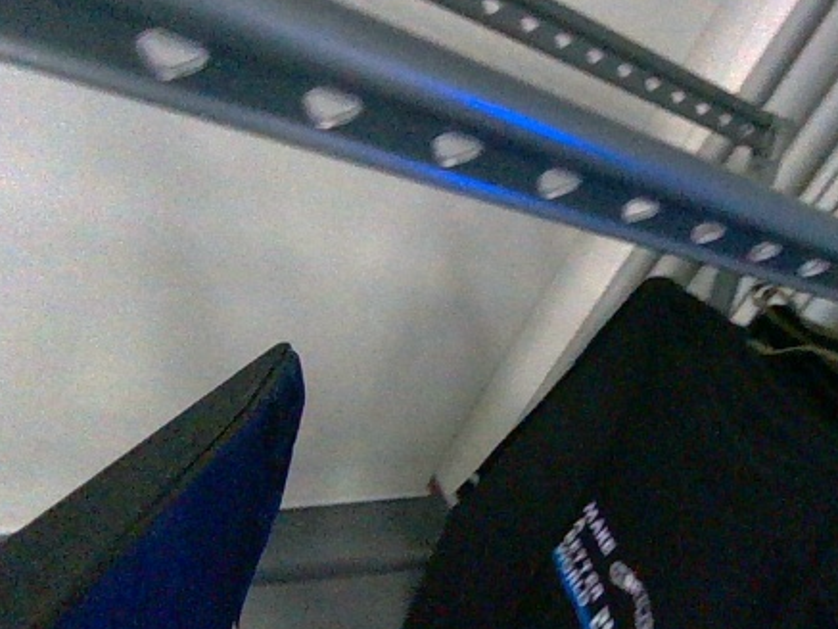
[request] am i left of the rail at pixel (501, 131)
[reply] Nope
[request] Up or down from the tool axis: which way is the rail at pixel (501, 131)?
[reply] Down
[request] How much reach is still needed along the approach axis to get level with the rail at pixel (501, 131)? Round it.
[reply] 18 centimetres
